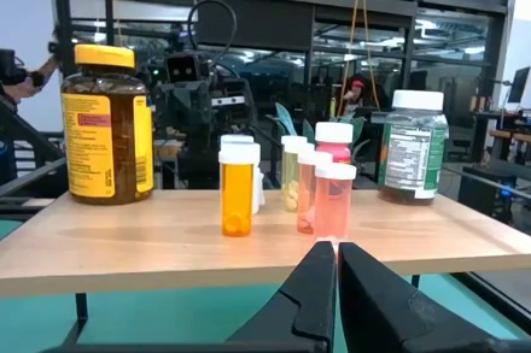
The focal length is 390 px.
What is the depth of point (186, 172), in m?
0.712
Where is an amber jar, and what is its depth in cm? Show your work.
Pixel: (109, 130)
Edge pixels: (101, 46), (114, 204)
Apparent size = √((114 − 101)² + (204 − 46)²) = 159 px
Actual size ≈ 12.9 cm
Depth = focal length × actual size / apparent size = 390 × 12.9 / 159 = 31.6 cm
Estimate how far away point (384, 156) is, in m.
0.412
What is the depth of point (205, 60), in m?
0.589
